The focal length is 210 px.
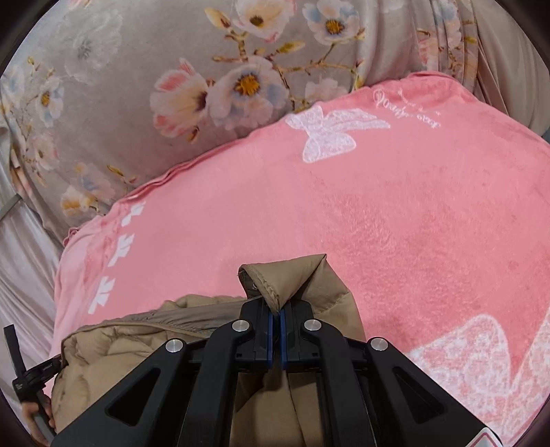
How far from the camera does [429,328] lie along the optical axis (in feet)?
0.396

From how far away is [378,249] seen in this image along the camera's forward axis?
0.195 m

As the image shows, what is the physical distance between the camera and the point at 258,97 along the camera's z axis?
1.615 ft

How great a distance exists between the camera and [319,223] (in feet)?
0.842

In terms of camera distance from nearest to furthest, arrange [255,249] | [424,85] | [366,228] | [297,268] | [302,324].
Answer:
[302,324]
[297,268]
[366,228]
[255,249]
[424,85]

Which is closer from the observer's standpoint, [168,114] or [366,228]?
[366,228]

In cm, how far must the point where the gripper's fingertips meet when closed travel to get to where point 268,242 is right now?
14.2

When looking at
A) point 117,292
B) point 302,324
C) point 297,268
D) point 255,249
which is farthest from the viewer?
point 117,292

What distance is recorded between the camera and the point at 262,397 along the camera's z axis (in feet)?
0.383

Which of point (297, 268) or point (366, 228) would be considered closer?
point (297, 268)

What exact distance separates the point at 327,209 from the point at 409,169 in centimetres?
14.0

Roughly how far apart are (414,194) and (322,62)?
1.560ft

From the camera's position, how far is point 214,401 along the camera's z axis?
4.3 cm

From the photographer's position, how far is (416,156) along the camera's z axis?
268mm

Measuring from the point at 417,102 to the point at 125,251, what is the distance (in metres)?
0.878

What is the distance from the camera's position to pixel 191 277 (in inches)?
11.34

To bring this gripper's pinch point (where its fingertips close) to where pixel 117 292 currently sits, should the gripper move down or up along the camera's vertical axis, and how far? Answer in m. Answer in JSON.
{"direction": "down", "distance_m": 0.095}

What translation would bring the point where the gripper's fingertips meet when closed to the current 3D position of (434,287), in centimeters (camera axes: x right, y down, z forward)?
(13.5, 1.3, 1.2)

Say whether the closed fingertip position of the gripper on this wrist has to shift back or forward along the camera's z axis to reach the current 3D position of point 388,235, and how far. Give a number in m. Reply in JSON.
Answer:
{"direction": "forward", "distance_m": 0.071}

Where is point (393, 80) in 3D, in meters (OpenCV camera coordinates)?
(0.360, -0.459, 0.457)

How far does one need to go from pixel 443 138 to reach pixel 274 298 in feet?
1.326

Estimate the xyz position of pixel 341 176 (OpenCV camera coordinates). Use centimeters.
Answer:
(9.8, -8.1, 30.3)

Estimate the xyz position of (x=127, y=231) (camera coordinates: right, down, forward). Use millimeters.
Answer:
(-441, 4, 516)

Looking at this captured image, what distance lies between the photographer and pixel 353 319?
115mm

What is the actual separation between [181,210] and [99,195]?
0.448m

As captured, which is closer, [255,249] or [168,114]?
[255,249]

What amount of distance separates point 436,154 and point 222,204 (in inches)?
15.27
